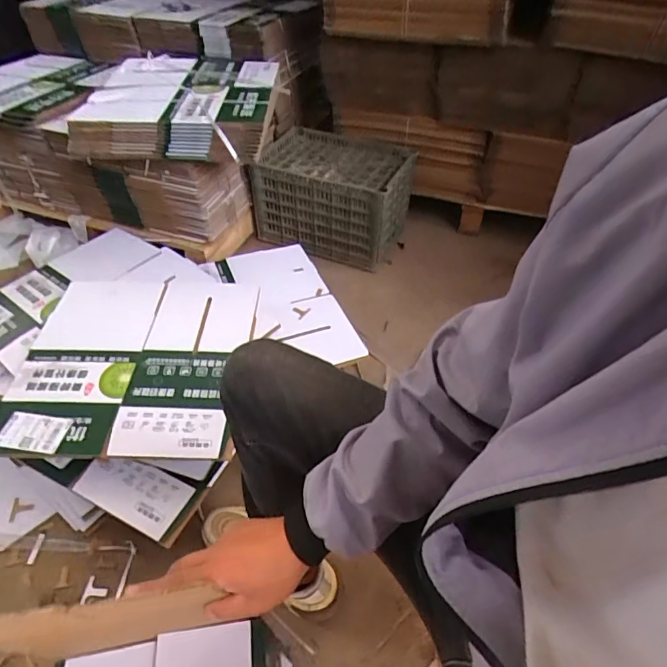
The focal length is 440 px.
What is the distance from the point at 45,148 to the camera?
4.446ft

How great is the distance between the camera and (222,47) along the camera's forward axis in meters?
1.451

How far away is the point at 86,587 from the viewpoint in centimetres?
84.6

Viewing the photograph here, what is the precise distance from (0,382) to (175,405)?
43.4 centimetres

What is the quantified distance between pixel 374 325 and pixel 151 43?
1332 mm

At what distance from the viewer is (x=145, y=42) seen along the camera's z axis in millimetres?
1588

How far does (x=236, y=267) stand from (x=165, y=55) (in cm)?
72.6

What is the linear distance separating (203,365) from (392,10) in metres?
0.973

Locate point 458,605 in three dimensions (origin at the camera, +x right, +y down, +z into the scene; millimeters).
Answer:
(86, 186, 303)

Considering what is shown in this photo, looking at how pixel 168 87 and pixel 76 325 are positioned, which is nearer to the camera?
pixel 76 325

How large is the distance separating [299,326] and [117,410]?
46.3 cm

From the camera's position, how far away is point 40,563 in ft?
2.881

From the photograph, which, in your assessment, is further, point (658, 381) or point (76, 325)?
point (76, 325)

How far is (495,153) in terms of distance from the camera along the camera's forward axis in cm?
130.1

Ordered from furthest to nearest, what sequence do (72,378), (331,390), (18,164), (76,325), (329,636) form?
(18,164) → (76,325) → (72,378) → (329,636) → (331,390)

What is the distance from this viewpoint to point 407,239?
150.3 centimetres

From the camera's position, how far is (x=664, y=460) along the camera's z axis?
21.2cm

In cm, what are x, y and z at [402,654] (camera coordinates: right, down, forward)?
(12.2, 56.4, 77.9)

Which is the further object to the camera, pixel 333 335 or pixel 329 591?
pixel 333 335

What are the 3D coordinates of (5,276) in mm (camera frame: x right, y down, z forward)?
(-1067, -186, 1440)

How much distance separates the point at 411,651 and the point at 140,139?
127.2 centimetres

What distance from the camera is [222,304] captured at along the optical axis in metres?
1.213

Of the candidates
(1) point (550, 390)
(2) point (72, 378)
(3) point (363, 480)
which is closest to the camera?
(1) point (550, 390)
